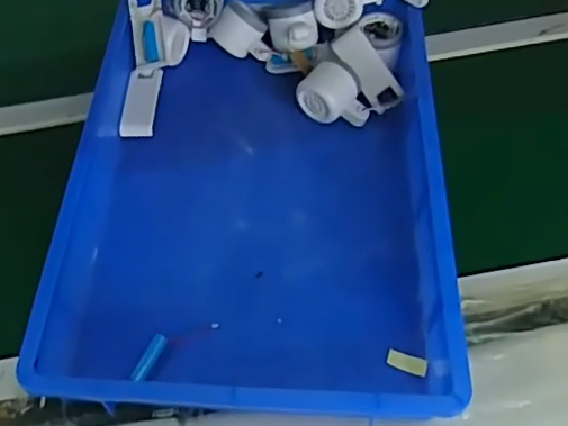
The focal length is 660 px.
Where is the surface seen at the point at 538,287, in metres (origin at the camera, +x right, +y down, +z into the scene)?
(0.240, 0.070, 0.647)

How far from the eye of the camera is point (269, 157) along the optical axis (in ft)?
2.451

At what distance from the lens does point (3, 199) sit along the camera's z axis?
97.5 centimetres

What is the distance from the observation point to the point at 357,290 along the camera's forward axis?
25.30 inches

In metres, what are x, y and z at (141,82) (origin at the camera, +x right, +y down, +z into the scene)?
(-0.176, -0.161, 0.794)

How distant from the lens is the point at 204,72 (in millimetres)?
812

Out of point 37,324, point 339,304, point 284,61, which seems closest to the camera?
point 37,324

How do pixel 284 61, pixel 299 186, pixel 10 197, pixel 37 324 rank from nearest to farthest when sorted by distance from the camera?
pixel 37 324 → pixel 299 186 → pixel 284 61 → pixel 10 197

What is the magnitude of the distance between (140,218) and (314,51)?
0.997 ft

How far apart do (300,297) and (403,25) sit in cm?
35.6

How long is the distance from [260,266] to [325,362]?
0.391 ft

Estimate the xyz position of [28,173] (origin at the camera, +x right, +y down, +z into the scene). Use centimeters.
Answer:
(-39.8, -6.1, 99.5)

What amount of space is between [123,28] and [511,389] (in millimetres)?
576

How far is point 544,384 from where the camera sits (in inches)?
23.13

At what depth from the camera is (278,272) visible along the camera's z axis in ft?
2.161

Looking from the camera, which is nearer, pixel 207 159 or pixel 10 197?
pixel 207 159

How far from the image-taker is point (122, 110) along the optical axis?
76.2 cm

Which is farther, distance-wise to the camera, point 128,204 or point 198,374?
point 128,204

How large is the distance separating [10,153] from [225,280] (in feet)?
1.686

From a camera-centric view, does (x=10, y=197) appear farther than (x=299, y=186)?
Yes

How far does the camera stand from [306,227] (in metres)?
0.689

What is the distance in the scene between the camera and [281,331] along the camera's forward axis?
62.1 centimetres

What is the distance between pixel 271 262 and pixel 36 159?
1.707 feet
